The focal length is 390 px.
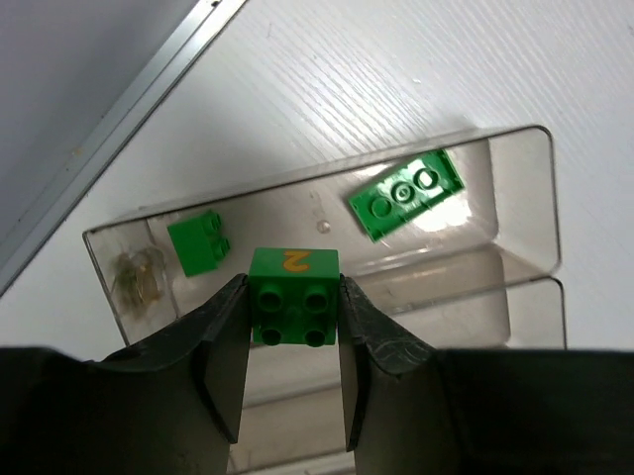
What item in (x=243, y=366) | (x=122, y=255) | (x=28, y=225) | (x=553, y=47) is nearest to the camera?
(x=243, y=366)

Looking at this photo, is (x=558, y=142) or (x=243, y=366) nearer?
(x=243, y=366)

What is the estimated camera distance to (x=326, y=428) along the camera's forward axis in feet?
0.845

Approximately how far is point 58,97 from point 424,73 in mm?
214

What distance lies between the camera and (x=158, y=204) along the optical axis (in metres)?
0.242

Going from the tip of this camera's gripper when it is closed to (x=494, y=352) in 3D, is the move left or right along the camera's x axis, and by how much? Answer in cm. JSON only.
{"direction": "right", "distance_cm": 2.1}

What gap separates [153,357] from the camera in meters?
0.072

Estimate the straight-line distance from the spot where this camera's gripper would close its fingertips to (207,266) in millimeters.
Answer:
88

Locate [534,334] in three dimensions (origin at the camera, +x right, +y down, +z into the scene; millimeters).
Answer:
(162, 68, 277)

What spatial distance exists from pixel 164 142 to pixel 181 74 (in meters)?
0.040

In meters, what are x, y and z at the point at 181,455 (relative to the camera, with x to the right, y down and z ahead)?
(-0.024, 0.040, 0.072)

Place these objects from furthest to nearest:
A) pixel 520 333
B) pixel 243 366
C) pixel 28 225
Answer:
pixel 520 333, pixel 28 225, pixel 243 366

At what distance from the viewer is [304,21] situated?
0.219 metres

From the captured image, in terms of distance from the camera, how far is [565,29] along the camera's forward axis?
22.4 centimetres

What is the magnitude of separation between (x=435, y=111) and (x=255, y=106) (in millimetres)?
108

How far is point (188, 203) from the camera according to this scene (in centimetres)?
24.1

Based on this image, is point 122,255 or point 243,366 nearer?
point 243,366

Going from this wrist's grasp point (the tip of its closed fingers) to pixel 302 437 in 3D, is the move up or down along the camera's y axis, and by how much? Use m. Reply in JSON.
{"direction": "down", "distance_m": 0.112}

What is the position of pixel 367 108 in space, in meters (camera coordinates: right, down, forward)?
(0.034, -0.080, 0.233)

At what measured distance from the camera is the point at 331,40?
222 mm

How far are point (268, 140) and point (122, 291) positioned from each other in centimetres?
11.9

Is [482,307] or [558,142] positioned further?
[482,307]

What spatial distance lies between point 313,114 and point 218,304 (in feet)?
0.512

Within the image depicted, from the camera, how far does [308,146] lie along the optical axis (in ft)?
0.778

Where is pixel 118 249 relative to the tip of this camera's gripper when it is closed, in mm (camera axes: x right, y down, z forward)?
(-95, -12, 54)

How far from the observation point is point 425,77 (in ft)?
0.751

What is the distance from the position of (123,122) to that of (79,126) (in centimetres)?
2.6
